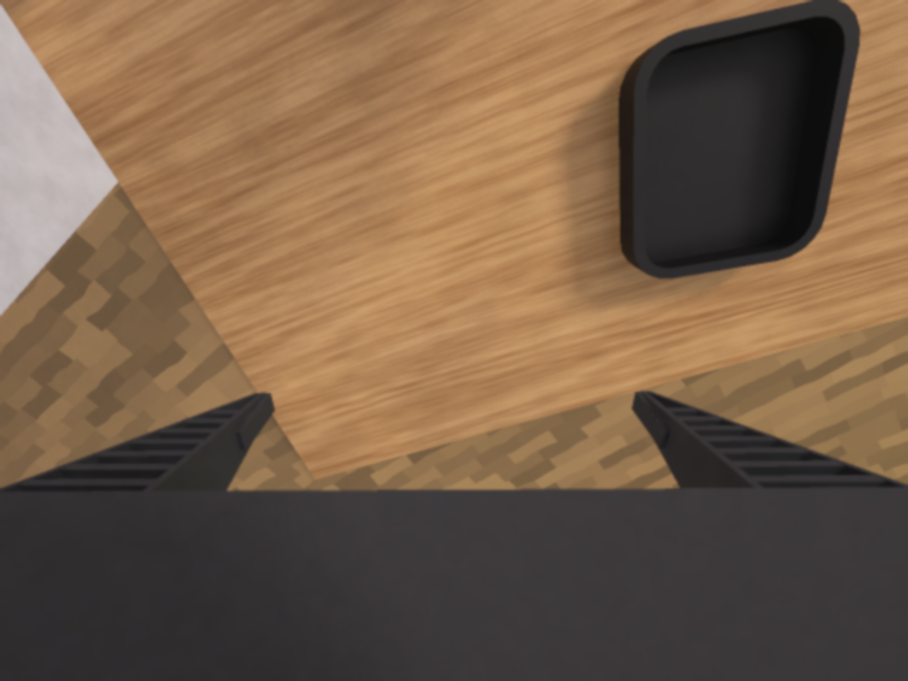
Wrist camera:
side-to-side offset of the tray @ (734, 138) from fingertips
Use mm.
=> Right: 124 mm.
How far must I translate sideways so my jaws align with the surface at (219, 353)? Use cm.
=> Left: 13.7 cm.
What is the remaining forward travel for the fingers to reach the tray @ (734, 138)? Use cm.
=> 9.7 cm.
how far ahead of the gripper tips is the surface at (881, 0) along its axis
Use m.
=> 0.099 m.
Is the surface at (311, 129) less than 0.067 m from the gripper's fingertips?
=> No.
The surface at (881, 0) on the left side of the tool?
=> No.
